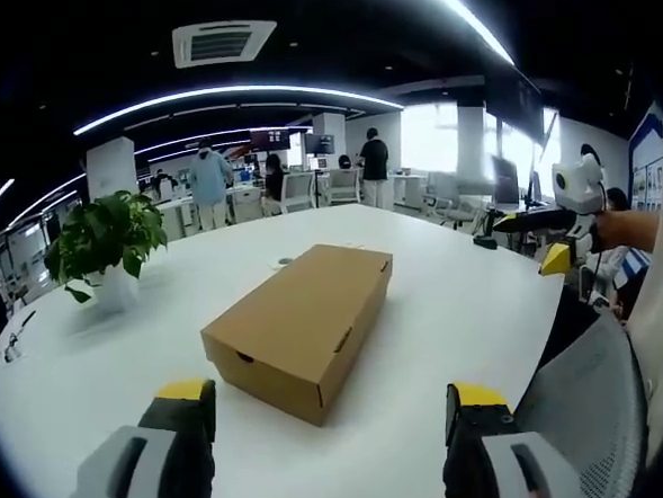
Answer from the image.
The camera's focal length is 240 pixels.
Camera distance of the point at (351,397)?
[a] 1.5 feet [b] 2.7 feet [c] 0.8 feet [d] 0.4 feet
c
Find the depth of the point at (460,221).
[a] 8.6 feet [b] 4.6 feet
a
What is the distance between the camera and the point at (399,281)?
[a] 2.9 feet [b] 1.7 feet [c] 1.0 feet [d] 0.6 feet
b
